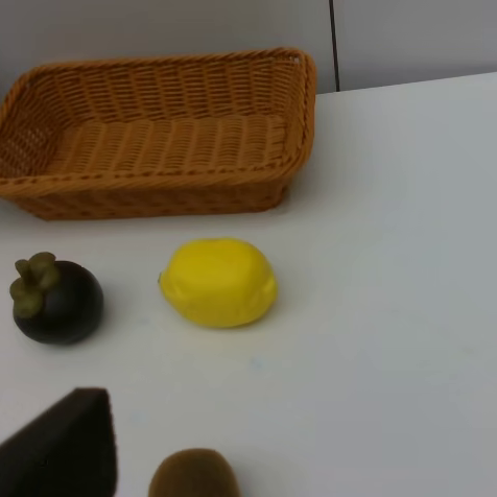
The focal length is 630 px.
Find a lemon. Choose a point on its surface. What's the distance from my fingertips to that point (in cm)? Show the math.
Where the fingertips would meet: pixel (337, 416), depth ≈ 12.0 cm
Lemon: pixel (218, 282), depth ≈ 43.6 cm
Forward = object depth - fingertip depth = 43.6 - 12.0 = 31.6 cm
Right of the fingertips ≈ -7.0 cm
Down from the fingertips ≈ -1.1 cm
Distance = √(forward² + right² + down²) = √(31.6² + (-7.0)² + (-1.1)²) = 32.4 cm
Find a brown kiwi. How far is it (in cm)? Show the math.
Location: (193, 474)
Edges: (155, 475), (233, 475)
Span in pixels = 233 - 155 = 78 px
True span ≈ 4.3 cm
Distance from the camera = focal length · true span / span in pixels = 630 · 4.3 / 78 = 34.7 cm
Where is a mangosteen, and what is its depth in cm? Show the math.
Location: (56, 294)
Edges: (56, 260), (56, 344)
Span in pixels = 344 - 260 = 84 px
True span ≈ 6.0 cm
Distance from the camera = focal length · true span / span in pixels = 630 · 6.0 / 84 = 45.0 cm
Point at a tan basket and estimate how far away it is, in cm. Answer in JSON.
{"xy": [191, 135], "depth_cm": 63.5}
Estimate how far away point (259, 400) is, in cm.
42.8
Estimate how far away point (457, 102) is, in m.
0.634
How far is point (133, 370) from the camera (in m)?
0.454
